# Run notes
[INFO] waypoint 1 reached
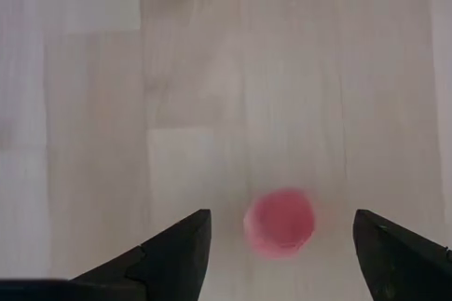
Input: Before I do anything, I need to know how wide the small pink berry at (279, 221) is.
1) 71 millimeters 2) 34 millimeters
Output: 2
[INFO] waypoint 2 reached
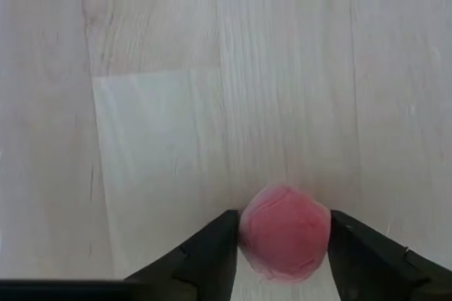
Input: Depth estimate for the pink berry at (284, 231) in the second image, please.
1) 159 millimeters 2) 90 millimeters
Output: 2
